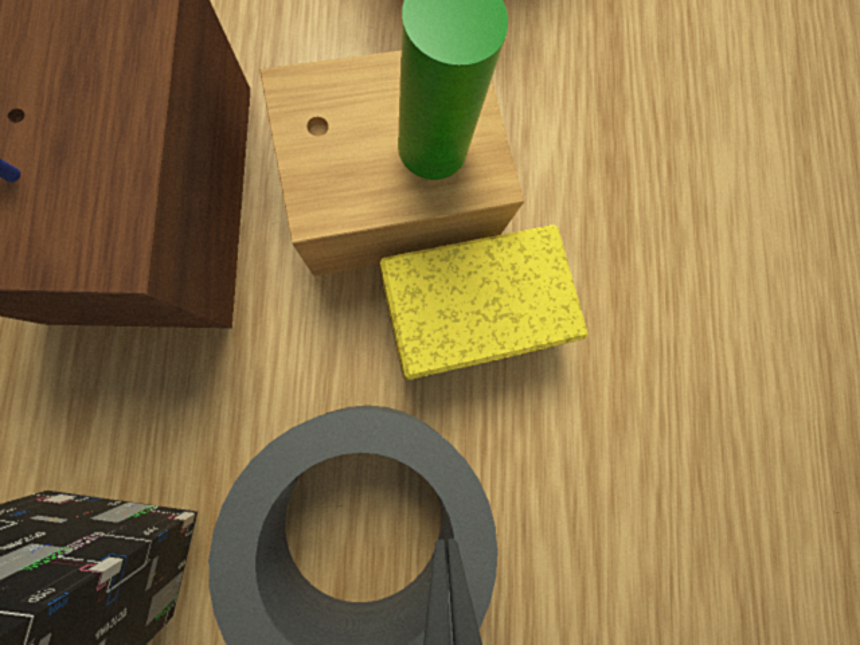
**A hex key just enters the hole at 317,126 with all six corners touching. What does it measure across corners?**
roughly 0.009 metres

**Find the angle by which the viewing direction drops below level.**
roughly 80°

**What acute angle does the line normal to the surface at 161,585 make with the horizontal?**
roughly 0°

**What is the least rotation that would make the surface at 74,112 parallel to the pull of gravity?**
roughly 90°

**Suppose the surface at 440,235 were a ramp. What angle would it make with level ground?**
roughly 90°

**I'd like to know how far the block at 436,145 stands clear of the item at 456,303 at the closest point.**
roughly 0.007 metres

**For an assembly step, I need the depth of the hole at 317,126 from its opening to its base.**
roughly 0.005 metres

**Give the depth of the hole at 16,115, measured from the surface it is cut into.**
roughly 0.003 metres

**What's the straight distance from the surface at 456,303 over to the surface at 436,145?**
roughly 0.067 metres

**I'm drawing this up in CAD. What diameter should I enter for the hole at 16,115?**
roughly 0.005 metres

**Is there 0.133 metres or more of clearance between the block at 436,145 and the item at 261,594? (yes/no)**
no

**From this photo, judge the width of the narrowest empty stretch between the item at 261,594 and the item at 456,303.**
roughly 0.016 metres

